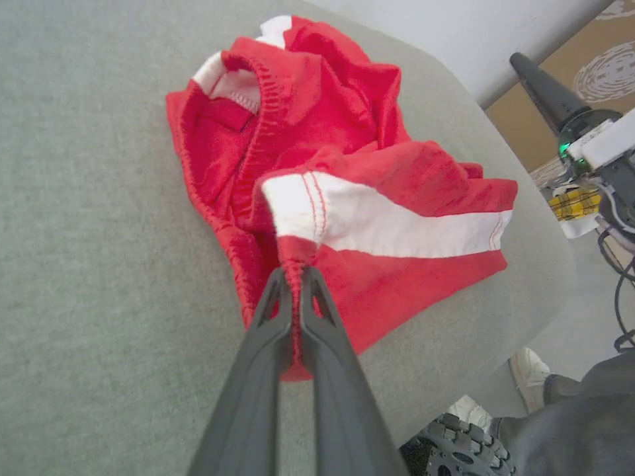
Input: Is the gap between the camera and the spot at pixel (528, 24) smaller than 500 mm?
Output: Nope.
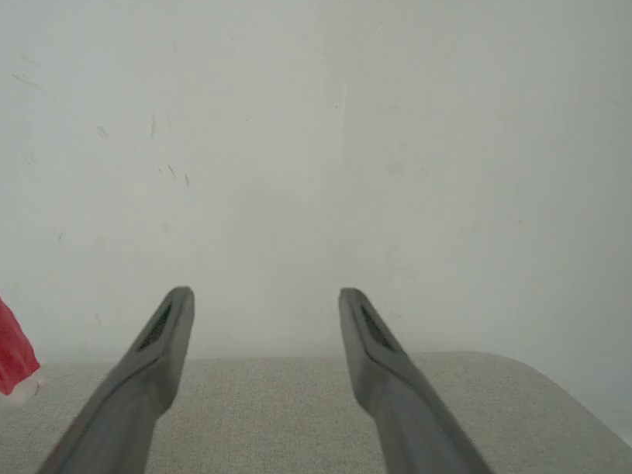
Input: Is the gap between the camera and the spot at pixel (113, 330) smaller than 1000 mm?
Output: Yep.
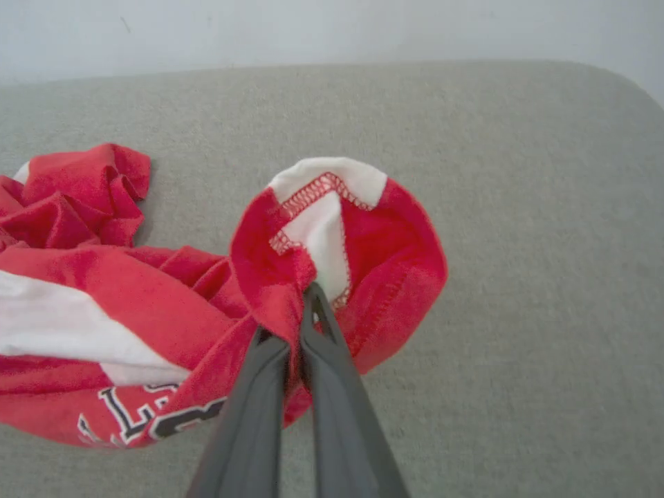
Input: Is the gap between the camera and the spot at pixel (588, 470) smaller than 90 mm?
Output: Nope.
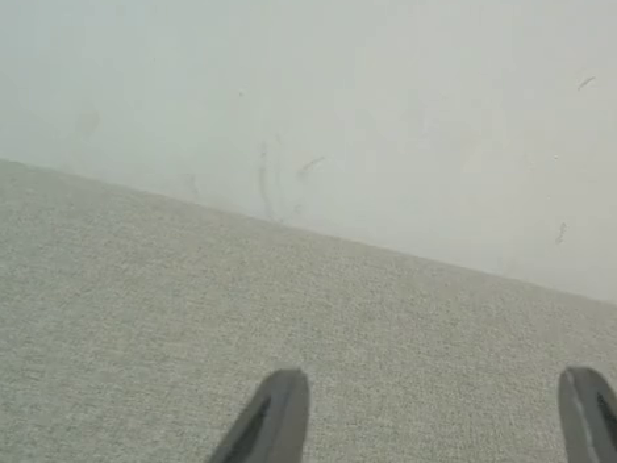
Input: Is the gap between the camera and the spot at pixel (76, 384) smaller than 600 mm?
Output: Yep.
